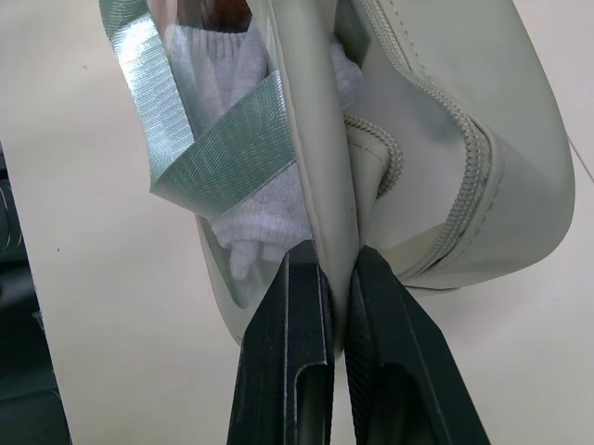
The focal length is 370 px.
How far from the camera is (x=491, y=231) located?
0.301 ft

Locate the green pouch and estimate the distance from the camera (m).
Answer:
(326,184), 0.071 m

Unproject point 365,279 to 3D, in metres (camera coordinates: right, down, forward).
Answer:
(0.014, 0.011, 0.070)

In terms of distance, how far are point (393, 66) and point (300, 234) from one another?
0.053m

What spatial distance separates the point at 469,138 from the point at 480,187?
12 mm

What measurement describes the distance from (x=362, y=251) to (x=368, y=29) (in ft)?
0.230

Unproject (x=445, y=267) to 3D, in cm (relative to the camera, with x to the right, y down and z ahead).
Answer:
(4.2, 1.3, 10.1)

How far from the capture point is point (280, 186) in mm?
112

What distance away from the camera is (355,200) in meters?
0.082

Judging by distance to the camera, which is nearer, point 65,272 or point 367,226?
point 367,226

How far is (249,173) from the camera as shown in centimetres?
10.6

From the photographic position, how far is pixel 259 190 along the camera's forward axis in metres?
0.115

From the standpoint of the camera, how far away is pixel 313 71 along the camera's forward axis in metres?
0.073

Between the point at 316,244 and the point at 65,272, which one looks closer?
the point at 316,244

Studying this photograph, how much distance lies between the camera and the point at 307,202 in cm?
7.3

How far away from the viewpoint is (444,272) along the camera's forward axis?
10.3cm
